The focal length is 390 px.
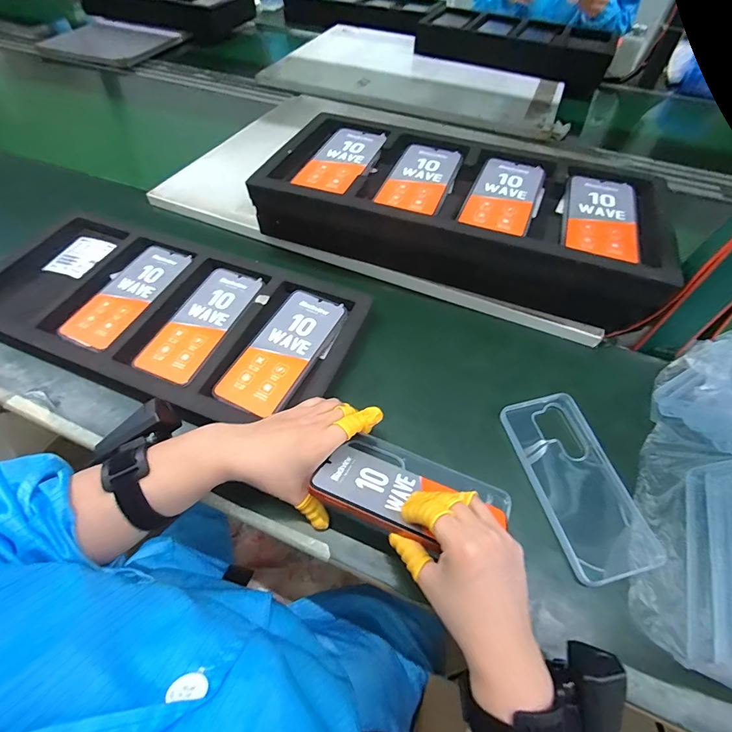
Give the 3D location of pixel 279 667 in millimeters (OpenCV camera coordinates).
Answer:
(-51, 178, 229)

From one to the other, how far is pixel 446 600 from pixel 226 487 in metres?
0.228

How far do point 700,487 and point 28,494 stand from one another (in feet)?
1.901

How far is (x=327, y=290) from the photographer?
1.620 feet

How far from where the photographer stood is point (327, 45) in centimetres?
109.2

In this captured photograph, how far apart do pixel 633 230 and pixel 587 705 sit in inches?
17.48

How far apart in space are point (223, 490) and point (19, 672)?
201 millimetres

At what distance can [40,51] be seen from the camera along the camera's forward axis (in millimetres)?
1001

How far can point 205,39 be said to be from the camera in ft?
3.702

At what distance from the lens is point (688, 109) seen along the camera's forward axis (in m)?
0.971

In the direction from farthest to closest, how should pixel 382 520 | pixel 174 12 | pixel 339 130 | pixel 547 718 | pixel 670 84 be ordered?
pixel 174 12, pixel 670 84, pixel 339 130, pixel 382 520, pixel 547 718

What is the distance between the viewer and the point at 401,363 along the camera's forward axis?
0.461m

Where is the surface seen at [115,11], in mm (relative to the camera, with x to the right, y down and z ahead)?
(-742, -1049, 1144)

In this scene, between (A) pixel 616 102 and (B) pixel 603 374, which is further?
(A) pixel 616 102

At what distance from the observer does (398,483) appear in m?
0.354

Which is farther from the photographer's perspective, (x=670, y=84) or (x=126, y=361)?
(x=670, y=84)

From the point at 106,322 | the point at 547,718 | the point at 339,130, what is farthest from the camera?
the point at 339,130

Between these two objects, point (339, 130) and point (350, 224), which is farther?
point (339, 130)

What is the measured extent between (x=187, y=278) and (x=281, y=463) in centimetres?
31.1

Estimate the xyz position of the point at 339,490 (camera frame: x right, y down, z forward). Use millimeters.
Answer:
(-22, 105, 324)

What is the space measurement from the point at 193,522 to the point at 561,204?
26.76 inches

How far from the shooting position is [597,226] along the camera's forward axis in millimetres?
440

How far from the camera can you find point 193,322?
470mm
